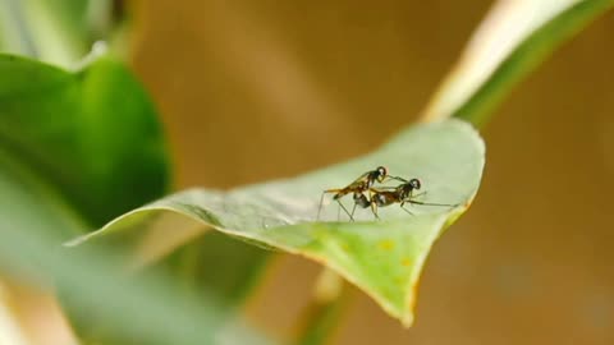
Prompt: Let me know the length of the mating insect pair seen at (377, 193).
Response: 1.3 cm

Prompt: How far is the insect with long legs seen at (394, 197) from where the picture was taken?
Response: 13.8 cm

Prompt: Can you measure the mating insect pair seen at (377, 193) to the insect with long legs seen at (394, 197)?
Response: 0.3 cm

